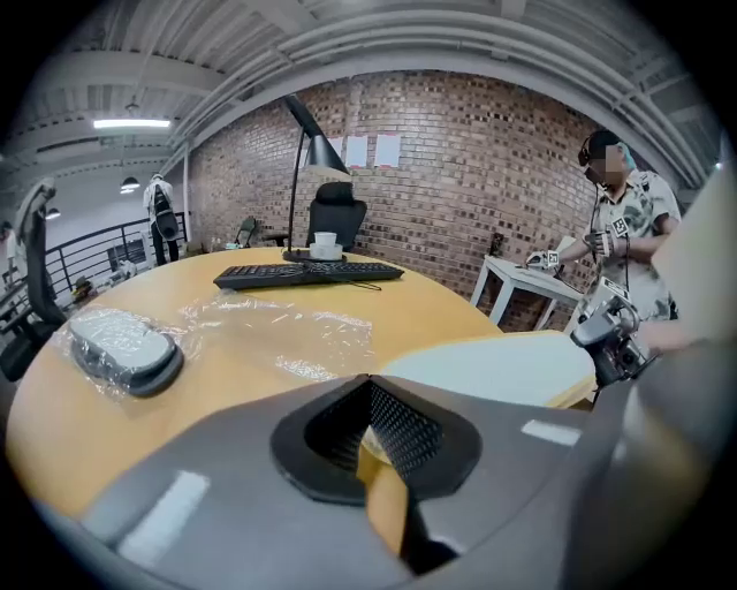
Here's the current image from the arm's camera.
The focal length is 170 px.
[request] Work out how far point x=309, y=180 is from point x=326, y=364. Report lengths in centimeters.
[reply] about 196.8 cm
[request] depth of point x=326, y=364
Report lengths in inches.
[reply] about 7.3 in
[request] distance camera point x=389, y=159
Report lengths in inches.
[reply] about 50.6 in
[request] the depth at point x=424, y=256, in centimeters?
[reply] about 149.5 cm
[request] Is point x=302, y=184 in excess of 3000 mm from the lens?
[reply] no
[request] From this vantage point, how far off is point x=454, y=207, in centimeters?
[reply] about 126.2 cm
